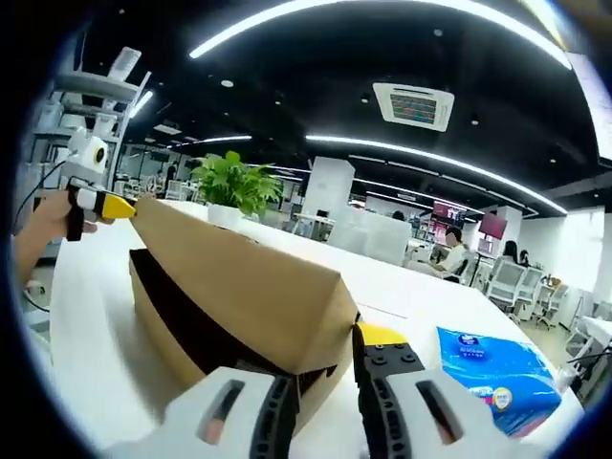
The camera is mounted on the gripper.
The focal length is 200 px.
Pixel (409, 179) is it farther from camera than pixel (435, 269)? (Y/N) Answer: Y
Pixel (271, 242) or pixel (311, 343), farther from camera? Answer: Pixel (271, 242)
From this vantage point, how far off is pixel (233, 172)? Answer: 660 mm
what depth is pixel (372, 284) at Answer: 630 mm
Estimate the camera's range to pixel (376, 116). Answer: 2647 mm
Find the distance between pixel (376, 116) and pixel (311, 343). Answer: 3274 mm
